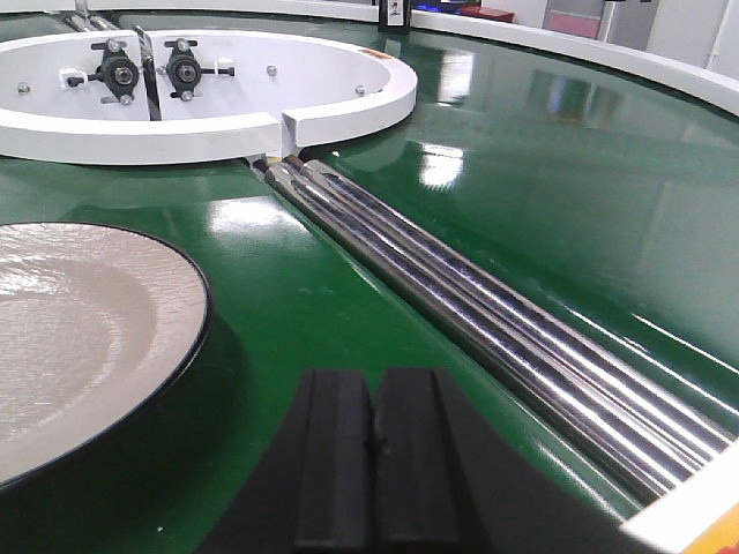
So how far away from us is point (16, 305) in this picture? The camera is 31.8 centimeters from point (16, 305).
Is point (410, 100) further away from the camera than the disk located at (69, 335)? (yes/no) Yes.
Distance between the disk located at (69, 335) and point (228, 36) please My estimate is 84.9 centimeters.
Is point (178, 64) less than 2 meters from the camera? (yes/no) Yes.
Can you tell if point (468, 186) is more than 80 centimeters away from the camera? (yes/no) No.
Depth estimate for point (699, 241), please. Point (699, 241) sits about 50.8 centimeters away.
